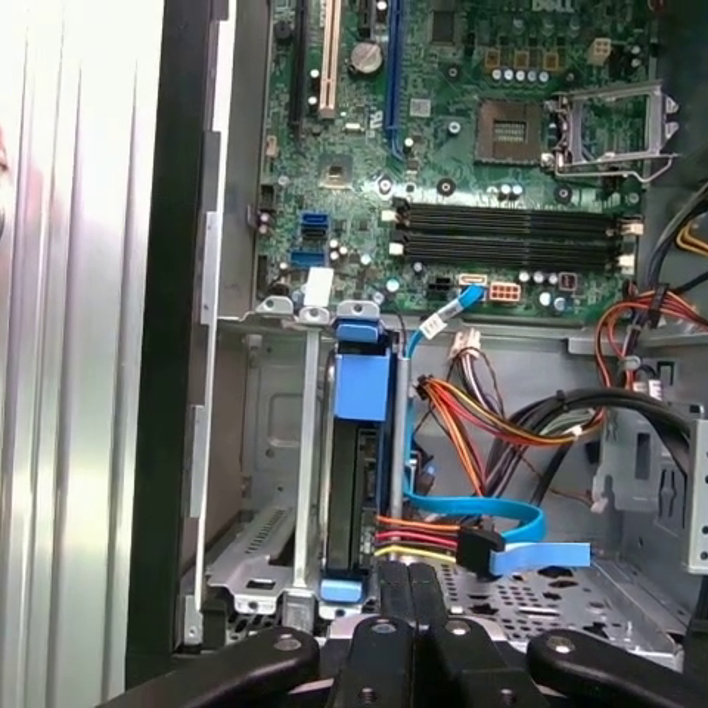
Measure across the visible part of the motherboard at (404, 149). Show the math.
True size ≈ 22.0 cm
Opposite edges: (265, 142), (617, 161)
Apparent size = sqrt((617 - 265)^2 + (161 - 142)^2) = 353 px
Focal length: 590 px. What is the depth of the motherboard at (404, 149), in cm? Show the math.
Depth = focal length * true size / apparent size = 590 * 22.0 / 353 = 36.8 cm
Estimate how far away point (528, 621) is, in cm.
26.8
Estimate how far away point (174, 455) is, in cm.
22.3
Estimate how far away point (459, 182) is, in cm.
37.3
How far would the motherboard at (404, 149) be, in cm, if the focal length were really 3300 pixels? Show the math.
Depth = focal length * true size / apparent size = 3300 * 22.0 / 353 = 205.7 cm
